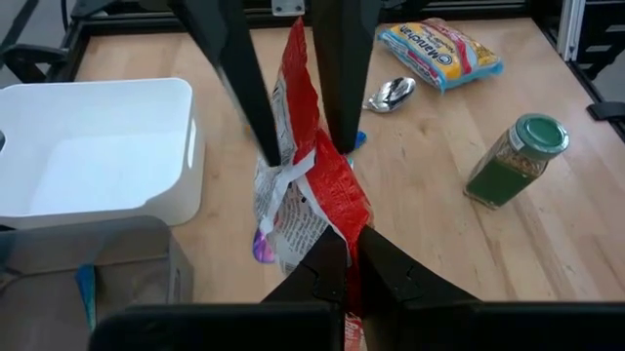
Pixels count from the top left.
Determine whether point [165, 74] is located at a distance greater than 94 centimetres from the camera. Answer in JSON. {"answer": false}
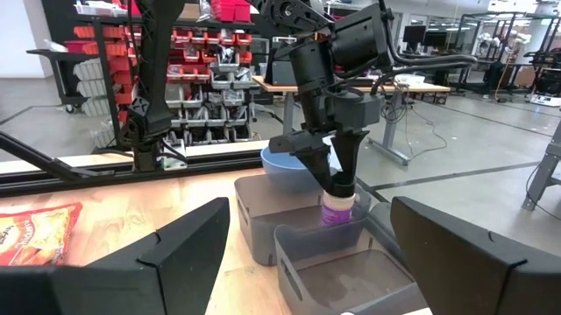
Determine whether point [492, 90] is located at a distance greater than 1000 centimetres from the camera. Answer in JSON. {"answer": false}
